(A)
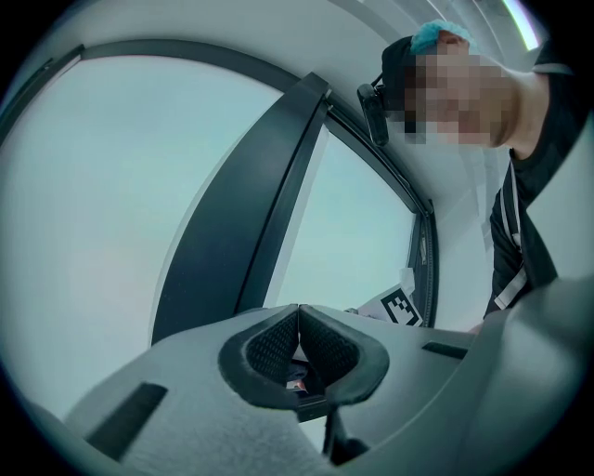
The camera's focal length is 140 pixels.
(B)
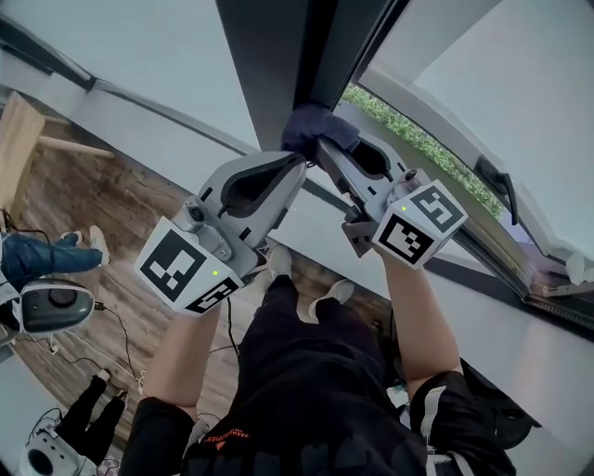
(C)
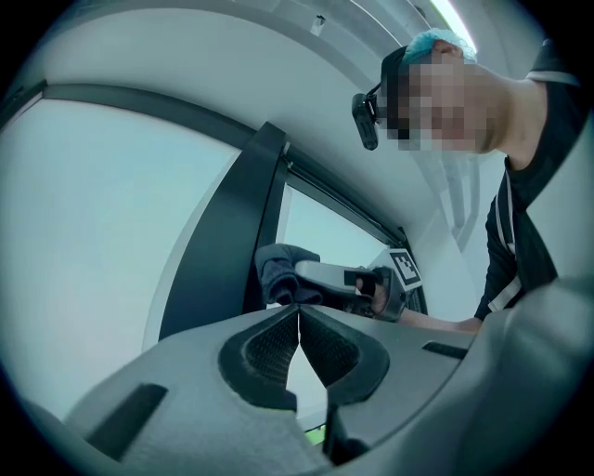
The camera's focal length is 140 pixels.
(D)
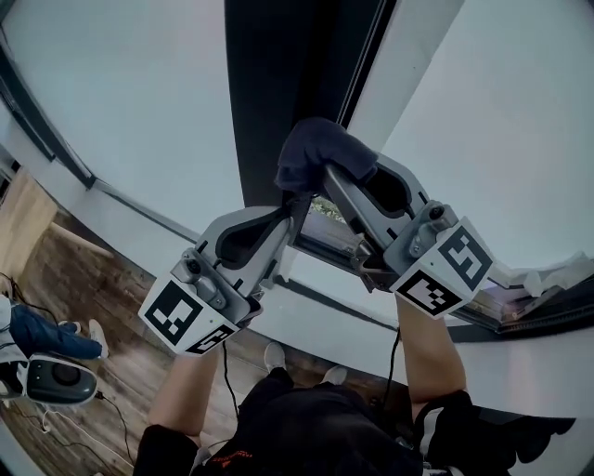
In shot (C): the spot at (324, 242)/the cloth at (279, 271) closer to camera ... cloth at (279, 271)
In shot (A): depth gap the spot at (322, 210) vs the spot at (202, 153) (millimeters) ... 155
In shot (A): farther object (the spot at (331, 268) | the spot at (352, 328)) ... spot at (331, 268)
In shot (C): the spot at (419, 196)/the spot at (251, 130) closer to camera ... spot at (251, 130)
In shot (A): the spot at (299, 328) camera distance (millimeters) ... 100
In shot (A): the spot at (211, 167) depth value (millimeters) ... 285
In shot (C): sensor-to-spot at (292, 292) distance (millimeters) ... 145
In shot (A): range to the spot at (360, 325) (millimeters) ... 69
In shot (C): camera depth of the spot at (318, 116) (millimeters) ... 349
